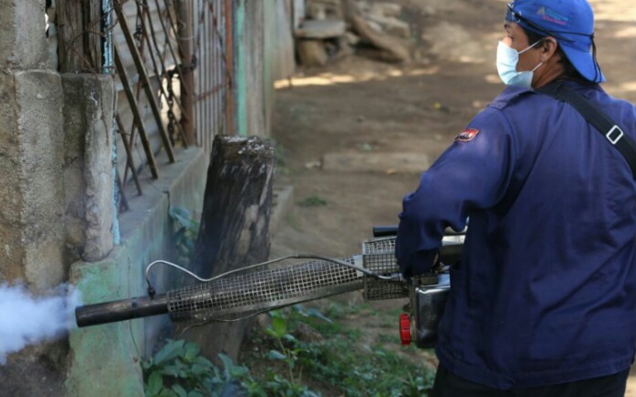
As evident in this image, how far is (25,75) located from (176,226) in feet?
5.24

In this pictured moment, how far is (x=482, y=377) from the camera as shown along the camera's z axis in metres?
2.50

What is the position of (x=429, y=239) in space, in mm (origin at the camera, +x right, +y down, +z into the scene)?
(288, 107, 2359)

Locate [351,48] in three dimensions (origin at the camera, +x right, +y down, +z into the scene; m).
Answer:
(0.56, -2.47, 14.99)

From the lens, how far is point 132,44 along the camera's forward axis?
3.95 metres

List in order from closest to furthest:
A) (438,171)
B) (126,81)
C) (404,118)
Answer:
(438,171) < (126,81) < (404,118)

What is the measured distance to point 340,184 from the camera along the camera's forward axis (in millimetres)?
8712

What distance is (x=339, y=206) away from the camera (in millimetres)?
7965

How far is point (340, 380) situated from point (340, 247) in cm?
258

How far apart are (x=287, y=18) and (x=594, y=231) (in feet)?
38.7

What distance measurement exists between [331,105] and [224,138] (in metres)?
7.96

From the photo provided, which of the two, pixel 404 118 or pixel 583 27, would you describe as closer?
pixel 583 27

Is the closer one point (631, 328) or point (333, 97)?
point (631, 328)

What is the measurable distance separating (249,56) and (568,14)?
5676 mm

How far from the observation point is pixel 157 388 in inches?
137

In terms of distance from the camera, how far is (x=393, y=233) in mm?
3046

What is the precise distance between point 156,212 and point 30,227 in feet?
3.38

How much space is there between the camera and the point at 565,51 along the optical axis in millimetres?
2493

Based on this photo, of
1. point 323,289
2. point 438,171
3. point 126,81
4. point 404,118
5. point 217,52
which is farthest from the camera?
point 404,118

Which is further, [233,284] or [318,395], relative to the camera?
[318,395]

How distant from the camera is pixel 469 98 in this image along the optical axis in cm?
1244

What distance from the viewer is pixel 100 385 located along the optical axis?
317cm

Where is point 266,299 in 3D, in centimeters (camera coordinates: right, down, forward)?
(-17, 34, 302)
